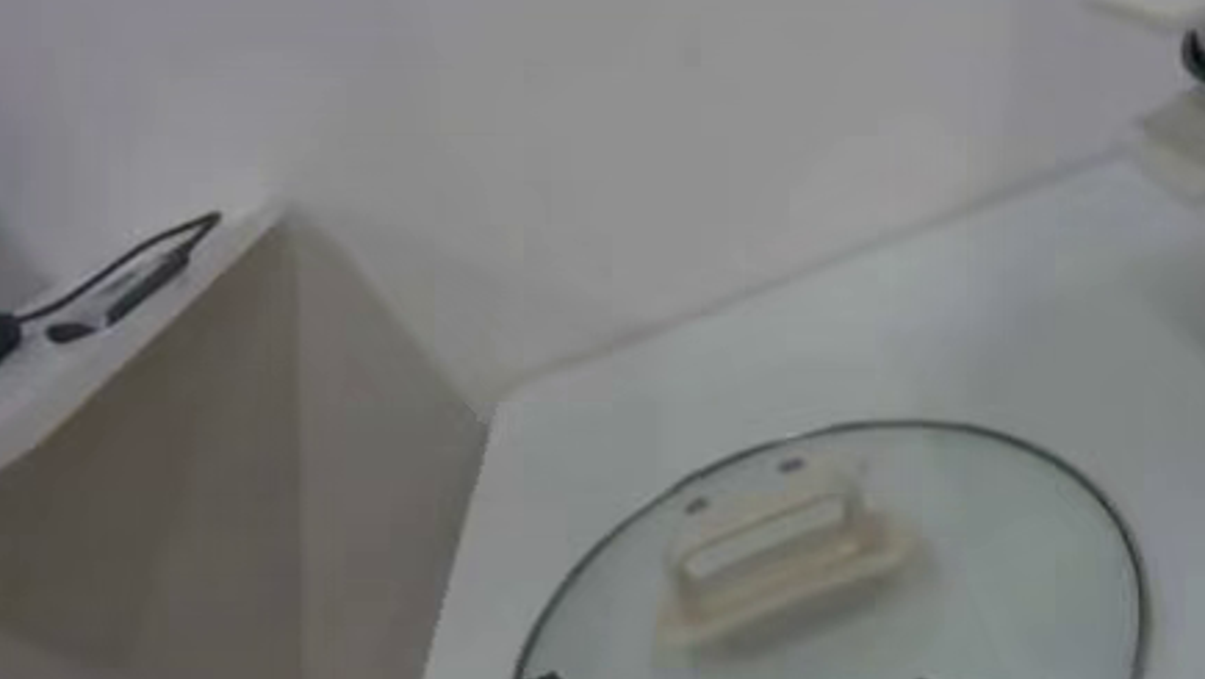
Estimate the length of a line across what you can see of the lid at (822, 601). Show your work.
Actual size ≈ 27.9 cm
Opposite edges: (552, 601), (1145, 601)
Size in pixels = 1145 - 552 = 593 px
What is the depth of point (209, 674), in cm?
87.8
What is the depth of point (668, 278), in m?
0.69
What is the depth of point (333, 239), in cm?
66.6
